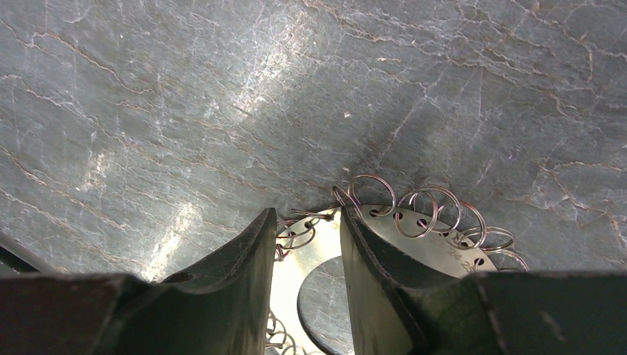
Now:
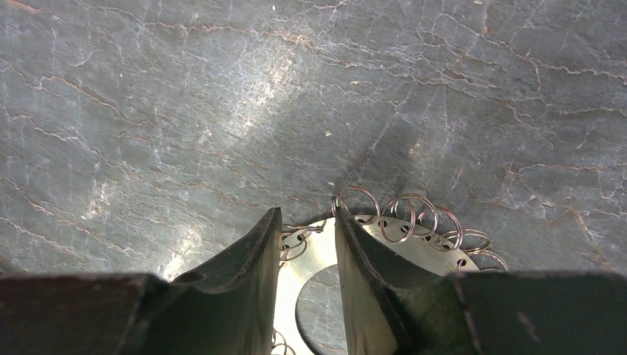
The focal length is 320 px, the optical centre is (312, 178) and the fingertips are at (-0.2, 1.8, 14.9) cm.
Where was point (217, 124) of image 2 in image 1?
[226, 97]
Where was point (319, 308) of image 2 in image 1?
[322, 298]
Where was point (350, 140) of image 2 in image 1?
[370, 123]
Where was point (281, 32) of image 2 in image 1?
out of view
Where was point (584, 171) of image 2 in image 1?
[626, 173]
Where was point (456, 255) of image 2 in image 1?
[474, 253]
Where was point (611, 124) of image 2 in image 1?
out of view
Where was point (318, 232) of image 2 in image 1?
[327, 221]
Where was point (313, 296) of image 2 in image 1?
[318, 285]
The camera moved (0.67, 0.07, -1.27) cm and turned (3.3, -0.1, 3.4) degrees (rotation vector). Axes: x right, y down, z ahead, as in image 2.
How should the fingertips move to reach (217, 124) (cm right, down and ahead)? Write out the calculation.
Same point in image 1: (226, 97)
Lens distortion: small
Corrected for the turn = (226, 97) rotated by (-3.3, 0.1, -3.4) degrees = (224, 122)
Disparity in x = 224 - 217 = 7 px, too small to triangulate
Estimated depth ≈ 16.9 cm
Right of the camera = (x - centre x) × depth / focal length = (217 - 312) × 16.9 / 320 = -5.0 cm
Down from the camera = (y - centre y) × depth / focal length = (124 - 178) × 16.9 / 320 = -2.9 cm
Offset = (right, down, depth) - fingertips = (-5.0, -2.9, 16.9) - (-0.2, 1.8, 14.9) = (-4.8, -4.7, 2.0) cm
Is that point where the fingertips would close? no
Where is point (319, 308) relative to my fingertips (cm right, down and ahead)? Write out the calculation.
Same point in image 1: (322, 298)
Lens distortion: small
Corrected for the turn = (322, 298) rotated by (-3.3, 0.1, -3.4) degrees = (331, 319)
Disparity in x = 331 - 319 = 12 px
Pixels from centre = 331 - 312 = 19 px
Depth = (focal length × move right - pixels from centre × move ahead) / disparity = (320 × 0.67 - 19 × (-1.27)) / 12 = (214.4 - (-24.13)) / 12 = 238.53 / 12 = 19.9 cm
Right of the camera = (x - centre x) × depth / focal length = (319 - 312) × 19.9 / 320 = 0.4 cm
Down from the camera = (y - centre y) × depth / focal length = (308 - 178) × 19.9 / 320 = 8.1 cm
Offset = (right, down, depth) - fingertips = (0.4, 8.1, 19.9) - (-0.2, 1.8, 14.9) = (0.6, 6.3, 5.0) cm
Is that point where the fingertips would close? no
